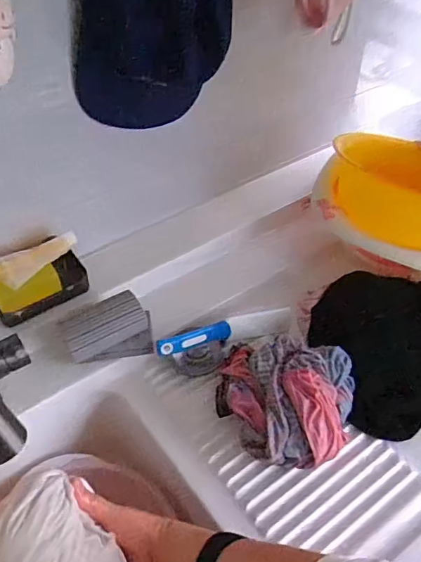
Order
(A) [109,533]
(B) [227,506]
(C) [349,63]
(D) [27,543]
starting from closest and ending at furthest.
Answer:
1. (D) [27,543]
2. (A) [109,533]
3. (B) [227,506]
4. (C) [349,63]

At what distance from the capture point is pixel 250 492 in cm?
53.9

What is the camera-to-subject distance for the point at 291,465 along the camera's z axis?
54.5cm

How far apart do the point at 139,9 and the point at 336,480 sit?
562 millimetres

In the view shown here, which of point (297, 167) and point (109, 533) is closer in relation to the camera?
point (109, 533)

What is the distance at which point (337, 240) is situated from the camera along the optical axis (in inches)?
29.32

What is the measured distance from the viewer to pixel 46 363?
1.952 feet

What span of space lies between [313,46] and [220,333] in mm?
472

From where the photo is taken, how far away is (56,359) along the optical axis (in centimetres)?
59.6

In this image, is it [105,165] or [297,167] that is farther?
[297,167]

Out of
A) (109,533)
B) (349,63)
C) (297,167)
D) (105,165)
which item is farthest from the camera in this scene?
(349,63)

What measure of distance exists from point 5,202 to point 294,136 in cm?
48.0

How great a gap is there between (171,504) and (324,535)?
0.636ft

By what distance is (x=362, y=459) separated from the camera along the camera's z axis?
0.569 metres

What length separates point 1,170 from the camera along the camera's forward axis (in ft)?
2.202

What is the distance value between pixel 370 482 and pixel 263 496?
130 mm

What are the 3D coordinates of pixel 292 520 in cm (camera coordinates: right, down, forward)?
(9.2, 26.7, 52.1)

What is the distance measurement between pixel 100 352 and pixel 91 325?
3.6 centimetres

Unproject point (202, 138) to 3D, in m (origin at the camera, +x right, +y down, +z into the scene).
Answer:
(-0.013, -0.224, 0.774)

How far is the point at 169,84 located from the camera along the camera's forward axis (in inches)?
22.66

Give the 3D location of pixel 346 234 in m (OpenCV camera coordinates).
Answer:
(0.209, -0.070, 0.747)

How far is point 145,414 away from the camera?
622mm

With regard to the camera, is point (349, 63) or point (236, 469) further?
point (349, 63)
